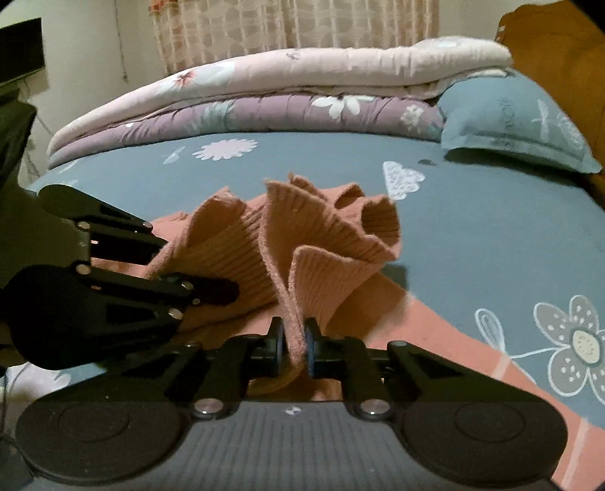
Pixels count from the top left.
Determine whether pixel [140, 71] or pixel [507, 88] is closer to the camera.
Pixel [507, 88]

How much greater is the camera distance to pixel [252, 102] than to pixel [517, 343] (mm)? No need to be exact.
467 millimetres

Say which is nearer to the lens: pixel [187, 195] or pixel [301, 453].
Pixel [301, 453]

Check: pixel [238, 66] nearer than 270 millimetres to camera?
No

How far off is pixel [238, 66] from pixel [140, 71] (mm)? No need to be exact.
2196 millimetres

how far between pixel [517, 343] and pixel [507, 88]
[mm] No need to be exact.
590 millimetres

